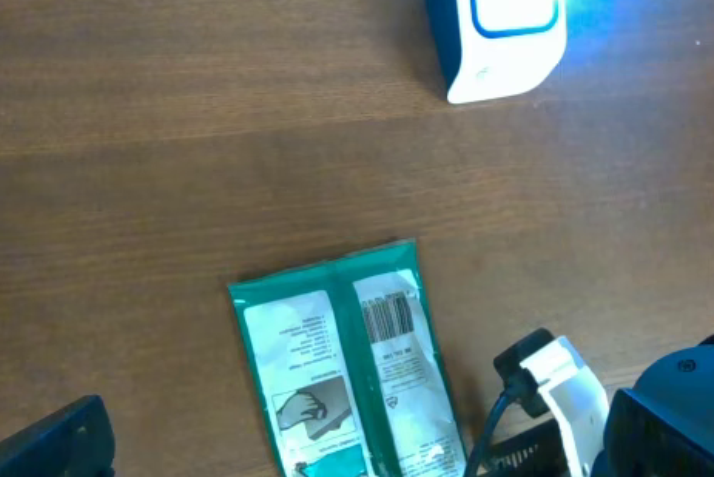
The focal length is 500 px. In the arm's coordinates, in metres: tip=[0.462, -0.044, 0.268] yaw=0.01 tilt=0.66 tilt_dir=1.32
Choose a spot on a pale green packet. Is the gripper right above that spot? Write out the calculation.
Pale green packet: pixel (349, 374)
Where the gripper would land: (286, 357)
Error right in the image ≈ 0.045 m
Error up in the image ≈ -0.011 m
Image right, in the arm's axes = (cos(yaw), sin(yaw)) = (cos(0.01), sin(0.01)) = (1.000, 0.010)
Image up, in the arm's axes = (-sin(yaw), cos(yaw)) = (-0.010, 1.000)
Move = error right · image right + error up · image up = 0.045 · (1.000, 0.010) + (-0.011) · (-0.010, 1.000) = (0.045, -0.011) m
Target = tip + move = (0.462, -0.044) + (0.045, -0.011) = (0.507, -0.055) m
Length of the move = √(0.045² + (-0.011)²) = 0.046 m
Lined up (within 0.02 m)? 0.046 ≥ 0.02, so no
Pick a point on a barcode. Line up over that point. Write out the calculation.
Barcode: pixel (386, 311)
Where the gripper would land: (286, 357)
Error right in the image ≈ 0.072 m
Error up in the image ≈ 0.034 m
Image right, in the arm's axes = (cos(yaw), sin(yaw)) = (cos(0.01), sin(0.01)) = (1.000, 0.010)
Image up, in the arm's axes = (-sin(yaw), cos(yaw)) = (-0.010, 1.000)
Move = error right · image right + error up · image up = 0.072 · (1.000, 0.010) + 0.034 · (-0.010, 1.000) = (0.072, 0.035) m
Target = tip + move = (0.462, -0.044) + (0.072, 0.035) = (0.534, -0.009) m
Length of the move = √(0.072² + 0.035²) = 0.080 m
Lined up to begin with (within 0.02 m)? 0.080 ≥ 0.02, so no
